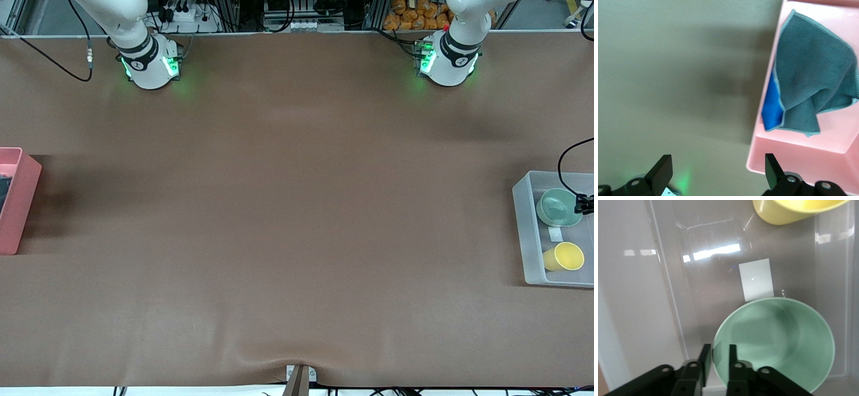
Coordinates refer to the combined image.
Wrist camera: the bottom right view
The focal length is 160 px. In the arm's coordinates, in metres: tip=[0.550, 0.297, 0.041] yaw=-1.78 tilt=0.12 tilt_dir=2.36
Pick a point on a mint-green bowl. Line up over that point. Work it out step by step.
Mint-green bowl: at (777, 343)
Spot straight below the gripper: (719, 359)
Offset right in the picture ~ 0.069 m
Offset up in the picture ~ -0.003 m
Picture right, in the arm's axes = (cos(yaw), sin(yaw)) = (cos(-1.78), sin(-1.78)) = (-0.208, -0.978)
Picture up, in the arm's axes = (-sin(yaw), cos(yaw)) = (0.978, -0.208)
Move = offset right * picture right + offset up * picture up = 0.069 * (-0.208, -0.978) + (-0.003) * (0.978, -0.208) = (-0.017, -0.067) m
Goal = tip + move = (0.550, 0.297) + (-0.017, -0.067) = (0.533, 0.230) m
Distance to move = sqrt((-0.017)**2 + (-0.067)**2) = 0.069 m
Lined up before the move (within 0.02 m)? 0.069 >= 0.02, so no
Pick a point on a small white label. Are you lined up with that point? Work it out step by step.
Small white label: at (756, 279)
Spot straight below the gripper: (719, 359)
Offset right in the picture ~ 0.041 m
Offset up in the picture ~ 0.079 m
Picture right, in the arm's axes = (cos(yaw), sin(yaw)) = (cos(-1.78), sin(-1.78)) = (-0.208, -0.978)
Picture up, in the arm's axes = (-sin(yaw), cos(yaw)) = (0.978, -0.208)
Move = offset right * picture right + offset up * picture up = 0.041 * (-0.208, -0.978) + 0.079 * (0.978, -0.208) = (0.069, -0.057) m
Goal = tip + move = (0.550, 0.297) + (0.069, -0.057) = (0.619, 0.240) m
Distance to move = sqrt(0.069**2 + (-0.057)**2) = 0.089 m
Lined up (within 0.02 m)? 0.089 >= 0.02, so no
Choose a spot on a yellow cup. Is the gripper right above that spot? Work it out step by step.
Yellow cup: at (793, 210)
Spot straight below the gripper: (719, 359)
Offset right in the picture ~ 0.055 m
Offset up in the picture ~ 0.125 m
Picture right, in the arm's axes = (cos(yaw), sin(yaw)) = (cos(-1.78), sin(-1.78)) = (-0.208, -0.978)
Picture up, in the arm's axes = (-sin(yaw), cos(yaw)) = (0.978, -0.208)
Move = offset right * picture right + offset up * picture up = 0.055 * (-0.208, -0.978) + 0.125 * (0.978, -0.208) = (0.111, -0.080) m
Goal = tip + move = (0.550, 0.297) + (0.111, -0.080) = (0.661, 0.217) m
Distance to move = sqrt(0.111**2 + (-0.080)**2) = 0.137 m
Lined up (within 0.02 m)? 0.137 >= 0.02, so no
